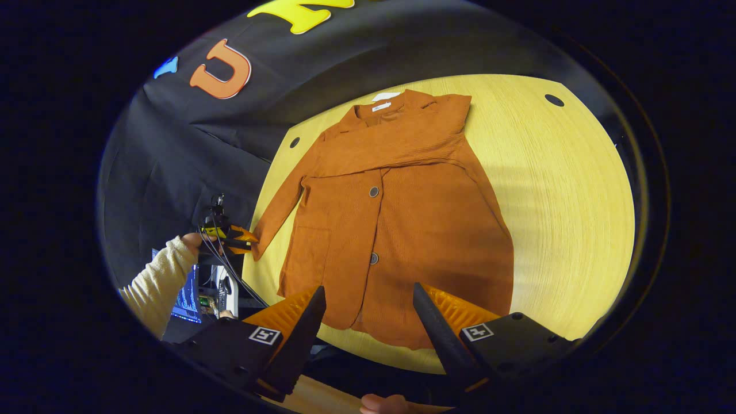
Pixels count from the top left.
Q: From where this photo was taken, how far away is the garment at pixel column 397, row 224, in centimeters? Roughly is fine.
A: The garment at pixel column 397, row 224 sits about 30 cm away.
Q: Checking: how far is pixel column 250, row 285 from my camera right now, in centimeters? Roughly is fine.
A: Pixel column 250, row 285 sits about 51 cm away.
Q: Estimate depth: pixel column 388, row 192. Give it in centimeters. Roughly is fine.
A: Roughly 33 cm from the viewpoint.
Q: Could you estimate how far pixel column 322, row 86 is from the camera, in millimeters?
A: It's about 447 mm away.
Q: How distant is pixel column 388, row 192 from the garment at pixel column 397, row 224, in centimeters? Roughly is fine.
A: I'd say 7 cm.
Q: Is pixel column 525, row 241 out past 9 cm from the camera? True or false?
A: true
